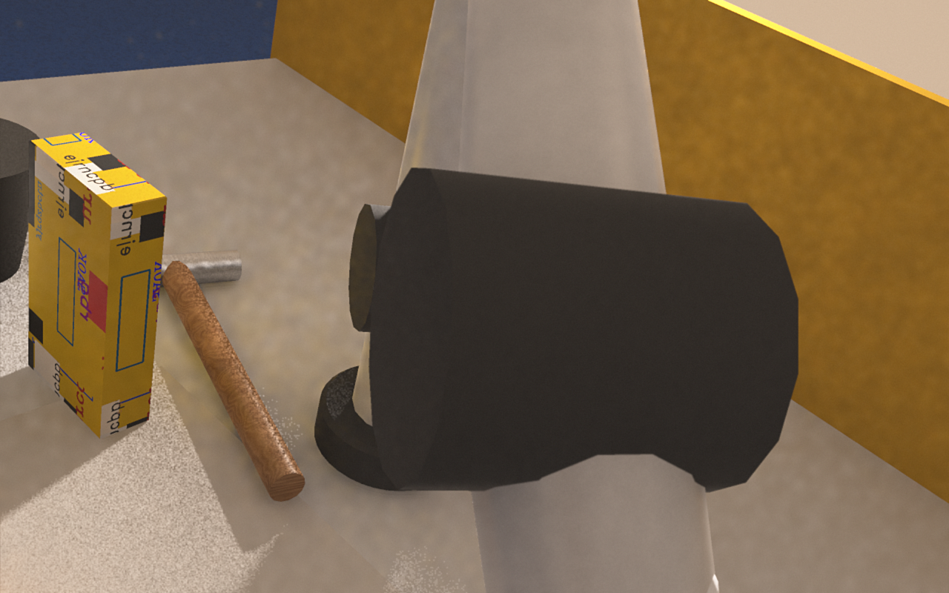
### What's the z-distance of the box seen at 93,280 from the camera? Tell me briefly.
Around 63.3 cm.

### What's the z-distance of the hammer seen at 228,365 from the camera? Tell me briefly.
Around 74.4 cm.

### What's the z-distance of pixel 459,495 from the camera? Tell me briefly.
Around 72.2 cm.

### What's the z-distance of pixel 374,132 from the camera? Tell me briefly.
Around 122.3 cm.

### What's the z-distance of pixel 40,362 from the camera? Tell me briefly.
Around 71.7 cm.

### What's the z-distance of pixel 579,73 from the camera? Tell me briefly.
Around 30.7 cm.

